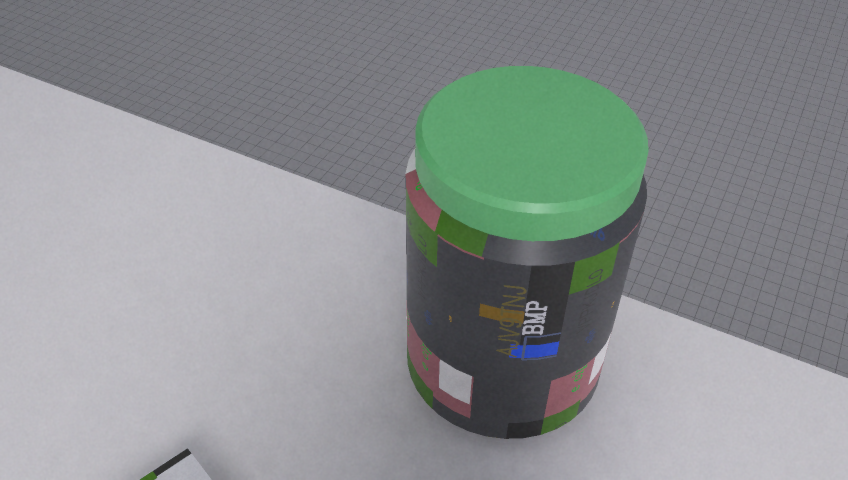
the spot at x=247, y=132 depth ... 147cm
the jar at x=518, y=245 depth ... 25cm
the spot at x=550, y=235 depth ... 24cm
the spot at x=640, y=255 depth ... 128cm
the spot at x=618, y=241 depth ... 25cm
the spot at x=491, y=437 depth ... 32cm
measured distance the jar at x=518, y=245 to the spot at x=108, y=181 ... 25cm
